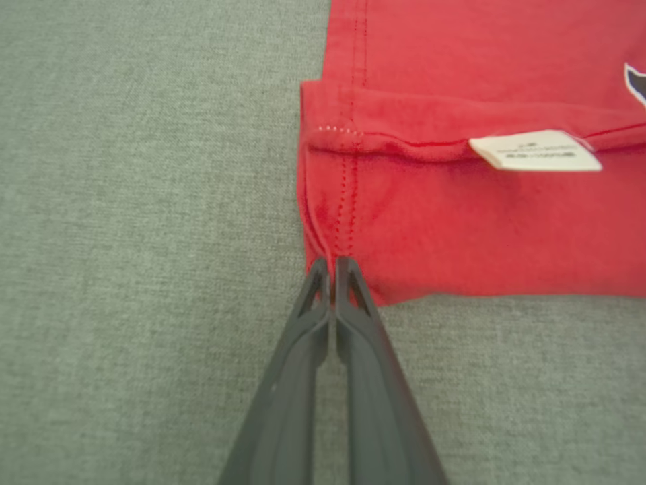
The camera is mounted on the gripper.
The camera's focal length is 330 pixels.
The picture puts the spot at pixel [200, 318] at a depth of 9.6 cm.
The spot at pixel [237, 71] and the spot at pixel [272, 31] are 3.0 cm apart.
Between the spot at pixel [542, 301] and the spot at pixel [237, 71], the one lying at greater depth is the spot at pixel [237, 71].
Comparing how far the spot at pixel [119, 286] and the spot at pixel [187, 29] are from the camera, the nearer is the spot at pixel [119, 286].
